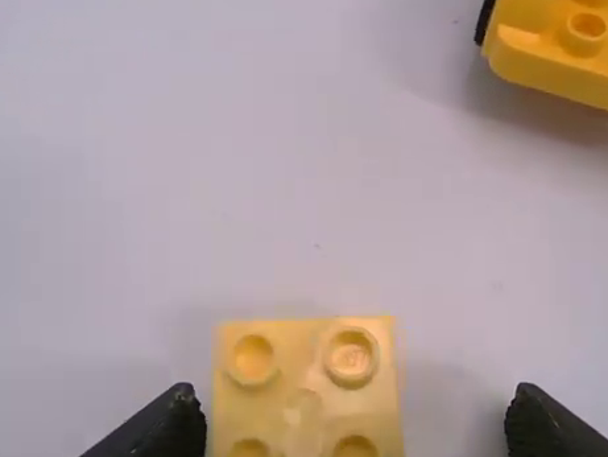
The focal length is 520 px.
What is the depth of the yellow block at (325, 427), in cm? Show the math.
Physical span: about 2.9 cm
Edges: (210, 427), (400, 427)
Span in the image = 400 - 210 = 190 px
Distance from the camera = focal length * physical span / span in the image = 520 * 2.9 / 190 = 7.9 cm
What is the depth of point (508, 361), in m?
0.107
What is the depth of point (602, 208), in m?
0.123
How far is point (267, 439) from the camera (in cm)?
7.6
